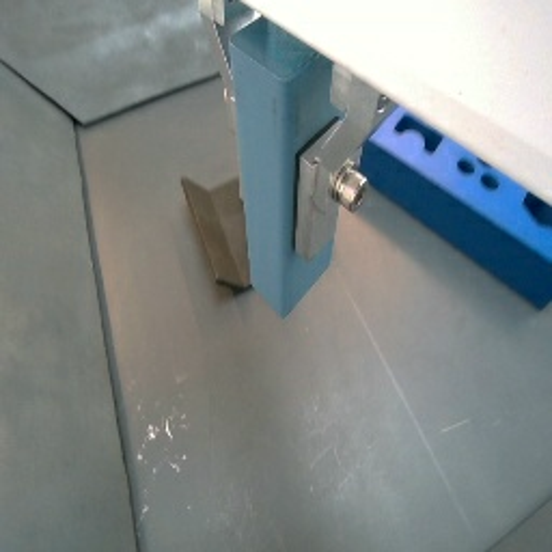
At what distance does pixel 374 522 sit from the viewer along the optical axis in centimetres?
27.5

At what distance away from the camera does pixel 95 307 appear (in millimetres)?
354

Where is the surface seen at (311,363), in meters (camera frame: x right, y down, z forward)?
(0.042, 0.065, 0.334)

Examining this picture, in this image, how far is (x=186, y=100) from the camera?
516 mm

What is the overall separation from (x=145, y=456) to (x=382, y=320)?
252 millimetres

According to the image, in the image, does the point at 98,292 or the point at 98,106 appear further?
the point at 98,106

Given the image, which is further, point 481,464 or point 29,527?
point 481,464

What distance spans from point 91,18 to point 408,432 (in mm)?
568

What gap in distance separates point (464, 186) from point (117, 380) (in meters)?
0.391

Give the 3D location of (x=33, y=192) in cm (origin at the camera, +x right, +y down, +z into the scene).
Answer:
(-26.8, -7.1, 37.8)

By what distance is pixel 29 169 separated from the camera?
0.391 m

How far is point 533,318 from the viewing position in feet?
1.131

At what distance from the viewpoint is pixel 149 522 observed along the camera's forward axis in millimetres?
281

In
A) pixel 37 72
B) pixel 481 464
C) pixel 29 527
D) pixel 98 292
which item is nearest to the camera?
pixel 29 527

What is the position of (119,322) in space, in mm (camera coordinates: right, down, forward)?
(-162, 38, 362)

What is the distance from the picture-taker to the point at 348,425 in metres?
0.308

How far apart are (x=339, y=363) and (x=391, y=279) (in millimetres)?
98

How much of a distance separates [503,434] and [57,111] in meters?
0.620

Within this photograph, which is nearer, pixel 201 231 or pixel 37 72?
pixel 201 231

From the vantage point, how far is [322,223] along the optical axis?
130 millimetres

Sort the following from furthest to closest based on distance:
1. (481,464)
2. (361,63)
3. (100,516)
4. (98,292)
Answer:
(98,292)
(481,464)
(100,516)
(361,63)

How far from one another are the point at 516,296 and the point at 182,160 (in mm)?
420

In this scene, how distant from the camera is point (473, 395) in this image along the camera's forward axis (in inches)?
12.39
